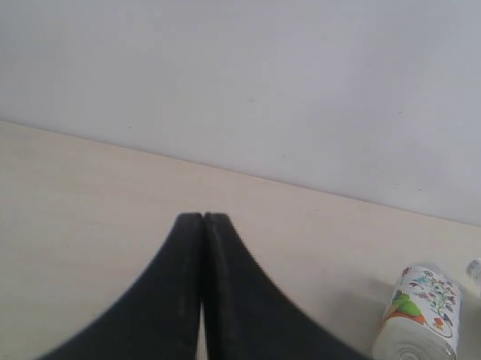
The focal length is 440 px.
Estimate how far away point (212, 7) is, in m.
0.599
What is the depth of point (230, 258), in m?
0.090
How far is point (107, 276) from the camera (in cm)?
41.8
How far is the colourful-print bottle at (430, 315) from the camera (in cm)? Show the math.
True size ~ 7.1 cm
Edges: (386, 311), (460, 319)
Size in the image = sqrt((460 - 386)**2 + (319 - 311)**2) = 74 px
Distance from the camera = focal length * true size / size in the image = 440 * 7.1 / 74 = 42.2 cm
